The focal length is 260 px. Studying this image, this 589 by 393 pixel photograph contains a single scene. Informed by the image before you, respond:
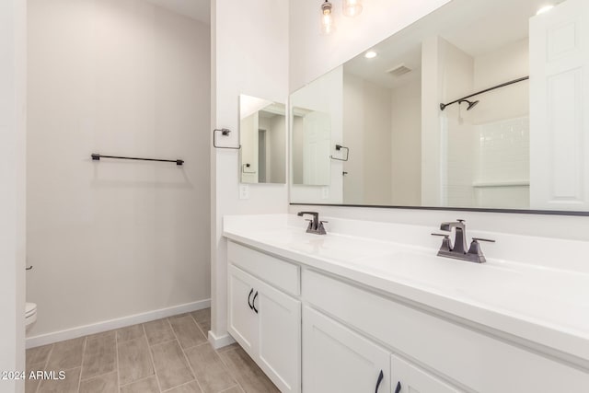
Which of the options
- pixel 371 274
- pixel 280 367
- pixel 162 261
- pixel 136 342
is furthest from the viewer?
pixel 162 261

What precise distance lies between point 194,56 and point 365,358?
272 cm

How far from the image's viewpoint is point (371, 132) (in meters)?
1.52

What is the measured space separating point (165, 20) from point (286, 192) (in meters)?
1.88

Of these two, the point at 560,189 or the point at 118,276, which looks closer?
the point at 560,189

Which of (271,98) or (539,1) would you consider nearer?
(539,1)

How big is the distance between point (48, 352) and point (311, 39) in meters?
2.84

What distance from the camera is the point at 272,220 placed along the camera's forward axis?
2.01 meters

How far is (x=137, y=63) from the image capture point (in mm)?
2193

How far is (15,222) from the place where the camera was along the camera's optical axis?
2.55ft

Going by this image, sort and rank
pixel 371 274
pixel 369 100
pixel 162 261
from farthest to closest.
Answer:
pixel 162 261 → pixel 369 100 → pixel 371 274

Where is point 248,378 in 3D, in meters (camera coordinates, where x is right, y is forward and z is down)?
(-0.27, 1.48, 1.04)

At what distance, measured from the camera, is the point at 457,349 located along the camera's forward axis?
60 centimetres

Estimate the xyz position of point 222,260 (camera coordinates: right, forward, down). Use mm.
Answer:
(-508, 1824, 447)

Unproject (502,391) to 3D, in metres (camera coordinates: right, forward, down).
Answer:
(0.43, 0.53, 0.40)

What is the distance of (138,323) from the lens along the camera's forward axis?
7.08ft

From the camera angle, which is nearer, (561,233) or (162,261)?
(561,233)

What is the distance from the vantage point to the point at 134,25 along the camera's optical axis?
7.15ft

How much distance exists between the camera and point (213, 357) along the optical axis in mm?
1684

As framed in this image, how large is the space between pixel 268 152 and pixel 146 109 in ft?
3.80

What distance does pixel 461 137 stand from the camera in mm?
1110

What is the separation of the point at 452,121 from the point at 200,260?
89.6 inches

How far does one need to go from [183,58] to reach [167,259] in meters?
1.84
